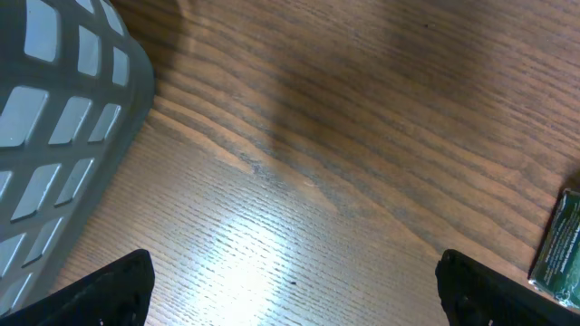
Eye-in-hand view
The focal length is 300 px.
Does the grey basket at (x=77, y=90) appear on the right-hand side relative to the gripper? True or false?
False.

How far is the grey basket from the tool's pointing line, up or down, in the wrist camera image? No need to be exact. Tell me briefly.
Roughly 2 in up.

